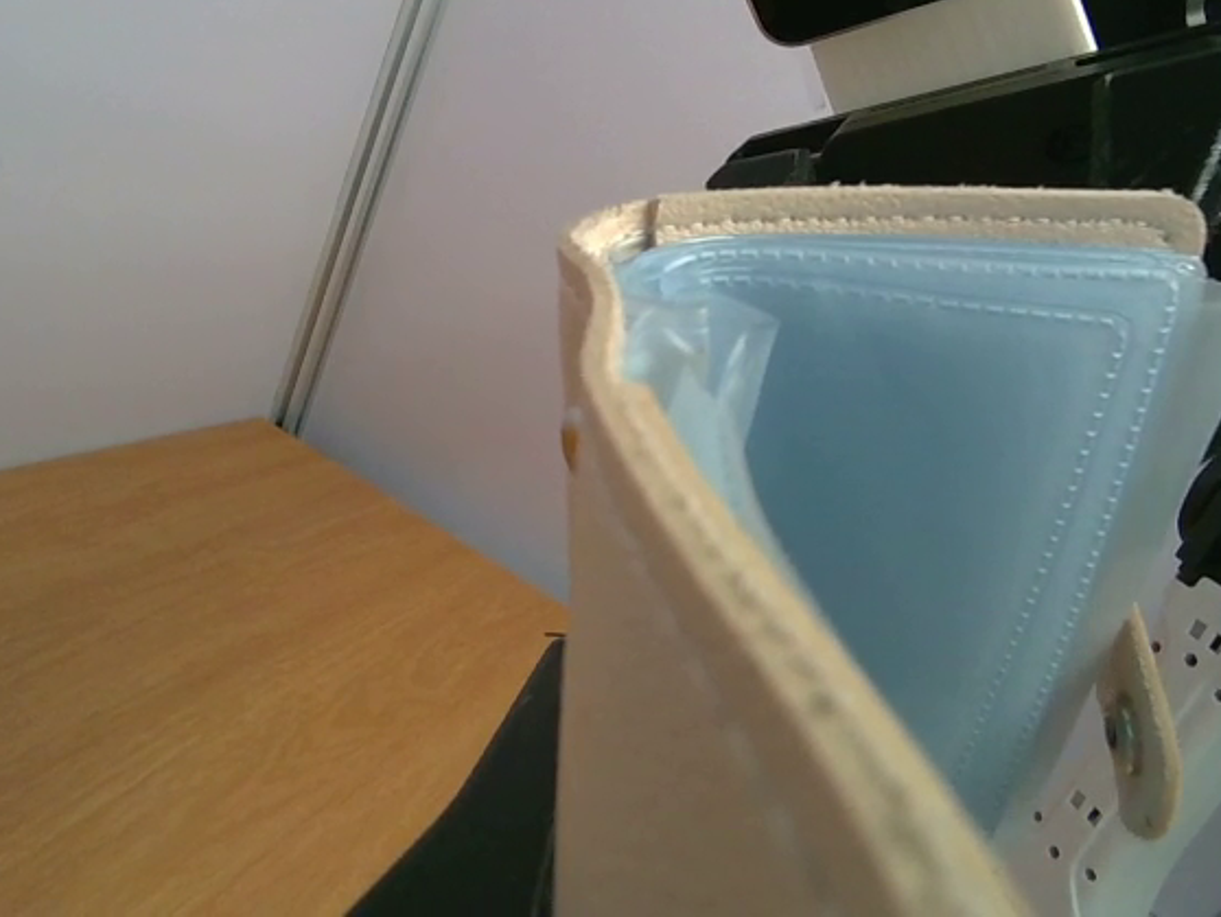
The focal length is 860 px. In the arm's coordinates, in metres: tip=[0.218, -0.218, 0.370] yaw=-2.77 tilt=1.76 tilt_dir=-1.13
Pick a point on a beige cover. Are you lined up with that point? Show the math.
Beige cover: pixel (762, 707)
Where the gripper would land if lowered straight down: (622, 688)
Offset right in the image ≈ -0.001 m
Offset up in the image ≈ -0.040 m
Image right, in the arm's axes = (cos(yaw), sin(yaw)) = (cos(-2.77), sin(-2.77)) = (-0.932, -0.363)
Image up, in the arm's axes = (-sin(yaw), cos(yaw)) = (0.363, -0.932)
Move = offset right × image right + offset up × image up = -0.001 × (-0.932, -0.363) + (-0.040) × (0.363, -0.932) = (-0.014, 0.038) m
New position = tip + move = (0.218, -0.218) + (-0.014, 0.038) = (0.204, -0.180) m
Distance to move = √((-0.014)² + 0.038²) = 0.040 m
Lined up (within 0.02 m)? 0.040 ≥ 0.02, so no
